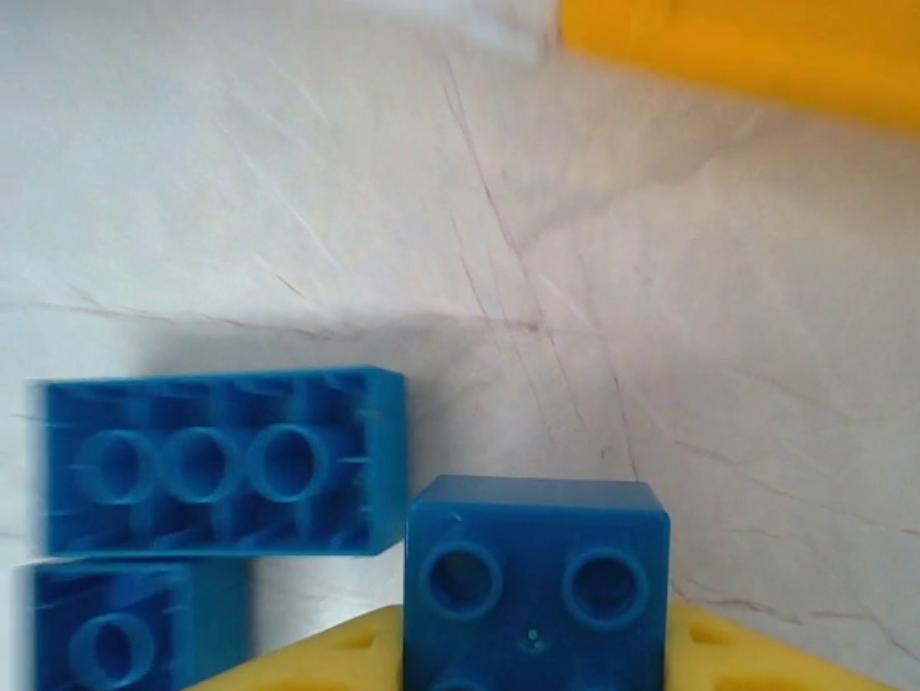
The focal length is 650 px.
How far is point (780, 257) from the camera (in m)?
0.123
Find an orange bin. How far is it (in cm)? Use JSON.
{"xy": [826, 66], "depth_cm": 9.0}
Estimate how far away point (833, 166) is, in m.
0.122
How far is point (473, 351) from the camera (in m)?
0.130
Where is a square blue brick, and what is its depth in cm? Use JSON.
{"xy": [539, 620], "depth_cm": 7.4}
